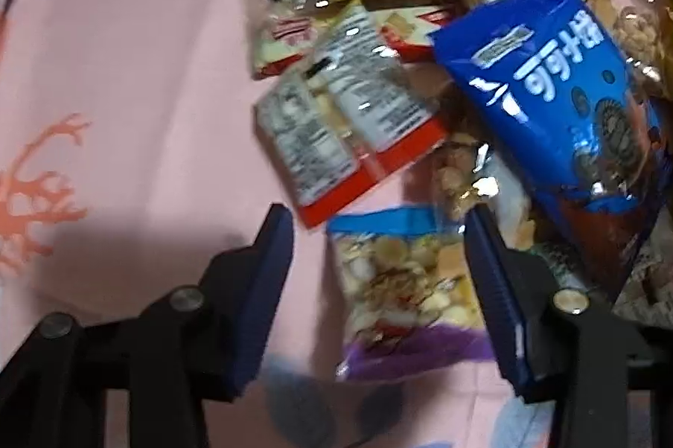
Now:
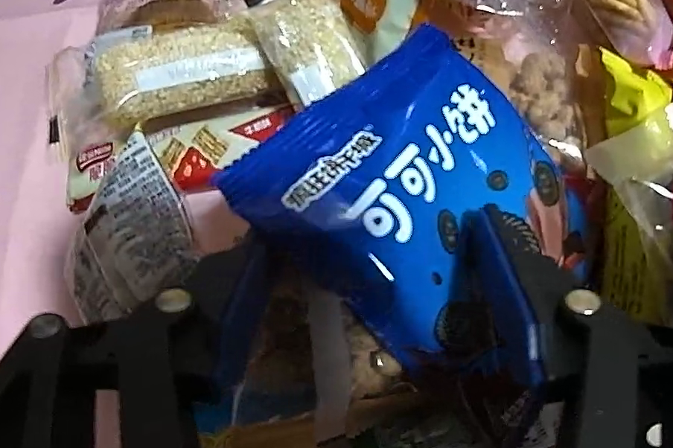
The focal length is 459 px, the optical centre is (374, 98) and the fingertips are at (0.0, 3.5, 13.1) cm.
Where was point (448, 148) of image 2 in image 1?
[577, 47]
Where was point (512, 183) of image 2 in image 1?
[616, 81]
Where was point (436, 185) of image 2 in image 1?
[570, 69]
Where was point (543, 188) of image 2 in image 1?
[634, 92]
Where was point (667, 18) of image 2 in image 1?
out of view
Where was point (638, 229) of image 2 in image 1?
out of view
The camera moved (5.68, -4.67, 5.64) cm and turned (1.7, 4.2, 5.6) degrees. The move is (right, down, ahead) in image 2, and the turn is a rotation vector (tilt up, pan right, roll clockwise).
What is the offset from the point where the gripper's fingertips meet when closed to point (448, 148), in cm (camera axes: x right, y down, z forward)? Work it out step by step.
Match in image 1: (577, 47)
Lens distortion: too large to triangulate
Estimated depth ~ 12.5 cm
Right of the camera = (x - centre x) * depth / focal length = (448 - 374) * 12.5 / 459 = 2.0 cm
Down from the camera = (y - centre y) * depth / focal length = (148 - 98) * 12.5 / 459 = 1.4 cm
Offset = (right, down, depth) - fingertips = (2.0, 1.4, 12.5) - (0.0, 3.5, 13.1) = (2.0, -2.1, -0.6) cm
Between the fingers? no
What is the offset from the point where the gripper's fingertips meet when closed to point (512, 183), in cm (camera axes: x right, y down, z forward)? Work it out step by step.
Match in image 1: (616, 81)
Lens distortion: too large to triangulate
Estimated depth ~ 13.3 cm
Right of the camera ~ 4.2 cm
Down from the camera ~ 2.6 cm
Offset = (right, down, depth) - fingertips = (4.2, 2.6, 13.3) - (0.0, 3.5, 13.1) = (4.2, -0.9, 0.2) cm
Between the fingers? maybe
